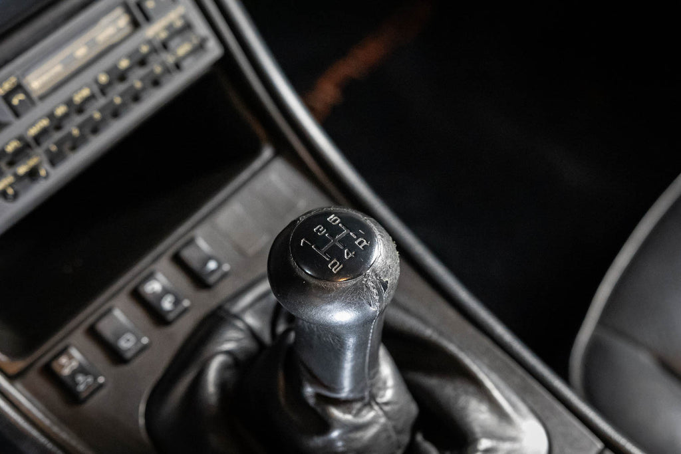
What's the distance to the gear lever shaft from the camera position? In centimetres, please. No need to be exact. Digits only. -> 41
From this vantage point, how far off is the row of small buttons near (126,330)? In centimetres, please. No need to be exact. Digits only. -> 58
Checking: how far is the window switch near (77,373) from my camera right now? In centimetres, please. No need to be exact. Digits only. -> 56
